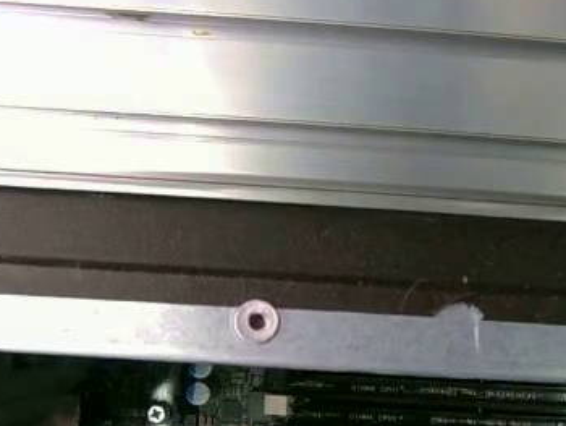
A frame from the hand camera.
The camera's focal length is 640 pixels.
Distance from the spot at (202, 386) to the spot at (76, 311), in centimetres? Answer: 14 centimetres
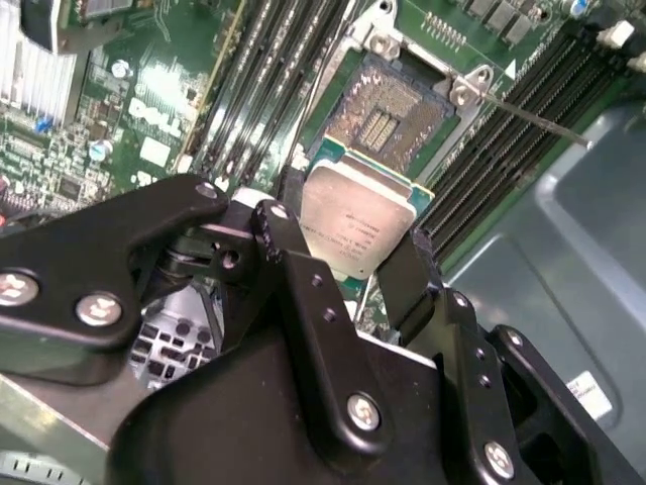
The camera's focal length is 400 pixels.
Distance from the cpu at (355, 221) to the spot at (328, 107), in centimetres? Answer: 7 centimetres
